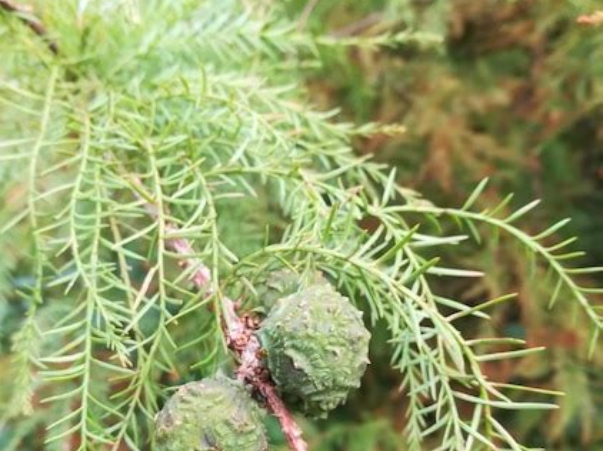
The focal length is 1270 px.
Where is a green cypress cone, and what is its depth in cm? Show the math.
Pixel: (315, 347)
Edges: (312, 286), (320, 416)
Span in the image = √((320 - 312)² + (416 - 286)²) = 130 px
Physical span ≈ 2.7 cm
Distance from the camera = focal length · physical span / span in the image = 1270 · 2.7 / 130 = 26.4 cm
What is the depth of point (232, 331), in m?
0.28
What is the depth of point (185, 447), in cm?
26.2
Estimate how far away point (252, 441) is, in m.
0.27
